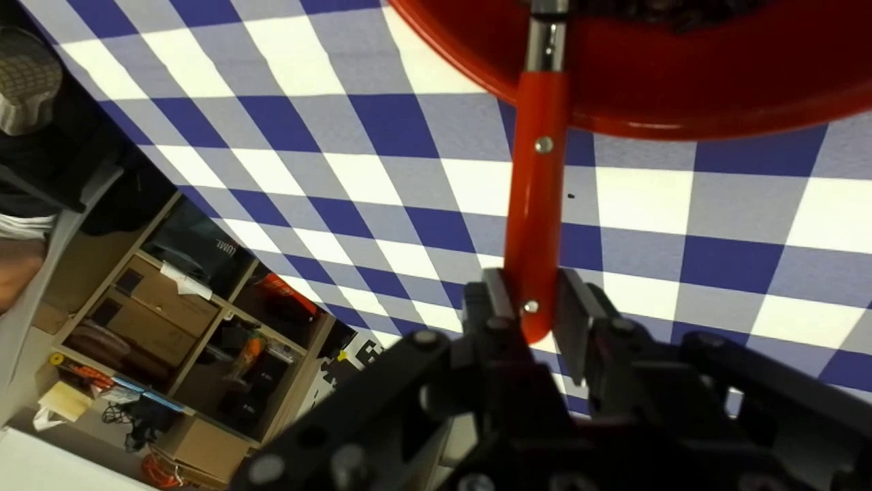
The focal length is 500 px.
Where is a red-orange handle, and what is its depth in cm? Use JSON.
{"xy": [538, 184], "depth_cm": 15.3}
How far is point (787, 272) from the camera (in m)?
0.24
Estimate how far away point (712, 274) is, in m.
0.27
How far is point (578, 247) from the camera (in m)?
0.29
